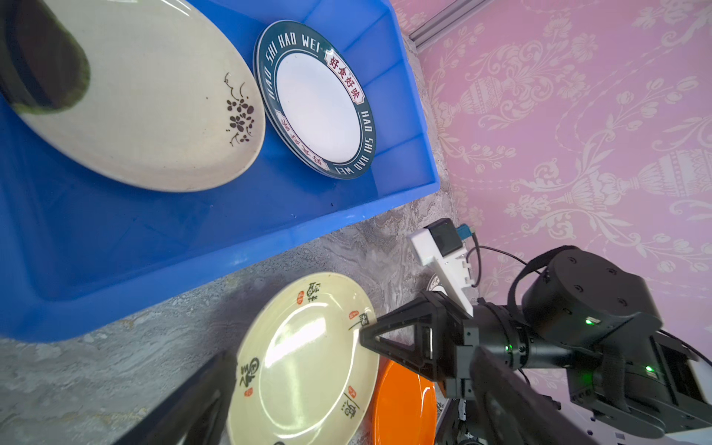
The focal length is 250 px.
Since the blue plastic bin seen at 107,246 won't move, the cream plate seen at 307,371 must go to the left in the image to meet it.
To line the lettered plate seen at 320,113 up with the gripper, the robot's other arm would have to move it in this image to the right.
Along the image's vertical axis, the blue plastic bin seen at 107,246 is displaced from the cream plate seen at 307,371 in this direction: up.
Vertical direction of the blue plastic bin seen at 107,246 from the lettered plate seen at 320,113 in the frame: down
